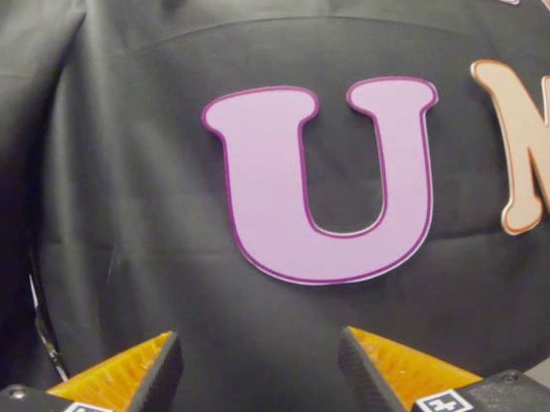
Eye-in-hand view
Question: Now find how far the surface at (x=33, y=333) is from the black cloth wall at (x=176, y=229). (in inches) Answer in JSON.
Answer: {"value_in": 10.1}

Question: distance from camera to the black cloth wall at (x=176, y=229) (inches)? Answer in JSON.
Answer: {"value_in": 15.6}

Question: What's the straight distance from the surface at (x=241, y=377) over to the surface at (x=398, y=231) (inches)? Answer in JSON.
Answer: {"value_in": 12.3}

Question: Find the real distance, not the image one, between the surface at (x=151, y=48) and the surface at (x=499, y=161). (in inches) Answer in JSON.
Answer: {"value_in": 21.9}

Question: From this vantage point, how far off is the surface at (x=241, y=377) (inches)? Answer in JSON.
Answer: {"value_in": 15.2}

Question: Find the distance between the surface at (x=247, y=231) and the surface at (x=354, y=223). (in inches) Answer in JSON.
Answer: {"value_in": 5.3}

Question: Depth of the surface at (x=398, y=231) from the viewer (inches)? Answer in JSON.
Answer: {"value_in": 15.4}

